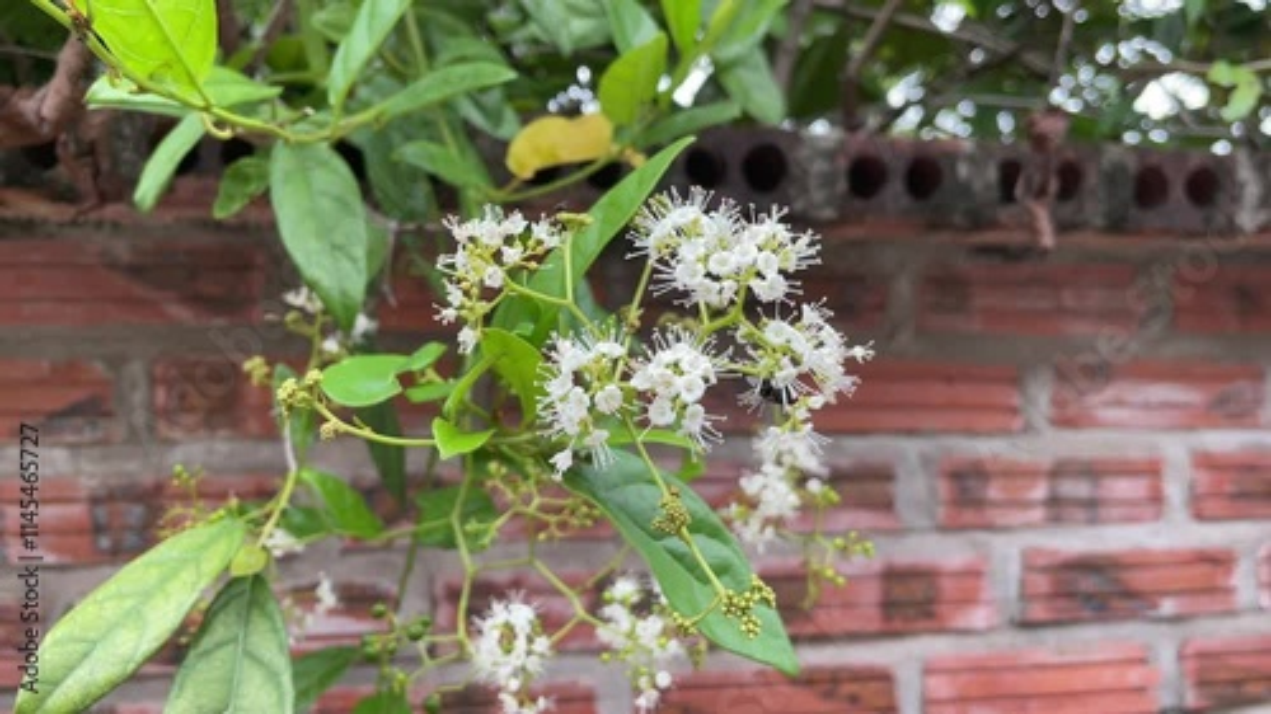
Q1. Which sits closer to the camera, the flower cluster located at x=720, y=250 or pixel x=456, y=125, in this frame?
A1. flower cluster located at x=720, y=250

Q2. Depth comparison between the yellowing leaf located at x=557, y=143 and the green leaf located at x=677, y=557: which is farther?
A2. yellowing leaf

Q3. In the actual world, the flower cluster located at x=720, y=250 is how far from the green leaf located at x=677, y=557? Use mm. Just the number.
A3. 93

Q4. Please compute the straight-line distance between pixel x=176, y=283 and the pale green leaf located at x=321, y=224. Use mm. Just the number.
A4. 128

